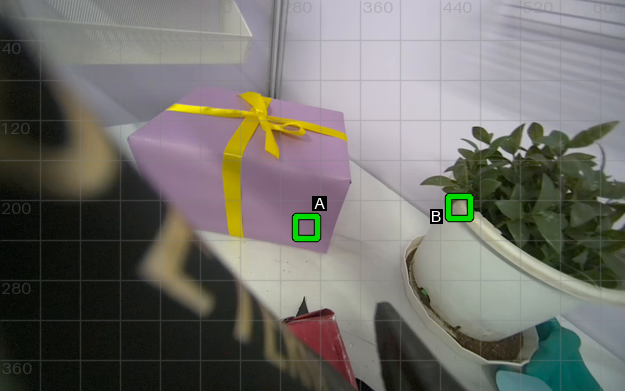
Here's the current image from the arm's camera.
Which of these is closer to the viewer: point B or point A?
Point B is the nearer one.
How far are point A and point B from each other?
approx 16.9 cm
